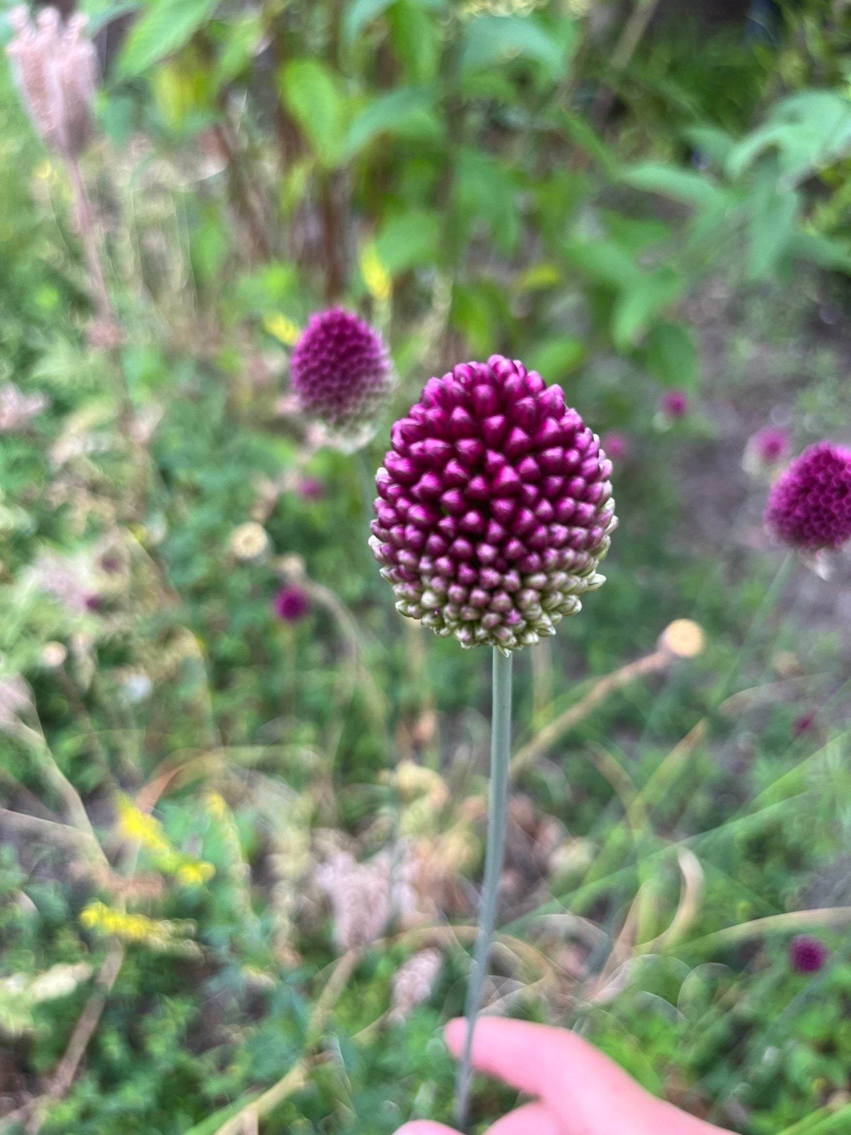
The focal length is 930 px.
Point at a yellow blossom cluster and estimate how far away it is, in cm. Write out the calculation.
Position in the image: (137, 926)
Endpoints: (80, 915), (193, 943)
Size in the image = √((193 - 80)² + (943 - 915)²) = 116 px
True size ≈ 5.3 cm
Distance from the camera = focal length × true size / size in the image = 930 × 5.3 / 116 = 42.5 cm
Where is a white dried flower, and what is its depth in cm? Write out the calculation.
Position in the image: (356, 899)
Endpoints: (349, 855), (361, 949)
Size in the image = √((361 - 349)² + (949 - 855)²) = 95 px
True size ≈ 4.6 cm
Distance from the camera = focal length × true size / size in the image = 930 × 4.6 / 95 = 45.0 cm
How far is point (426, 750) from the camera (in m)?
0.571
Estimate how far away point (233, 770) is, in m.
0.540
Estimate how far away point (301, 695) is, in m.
0.571
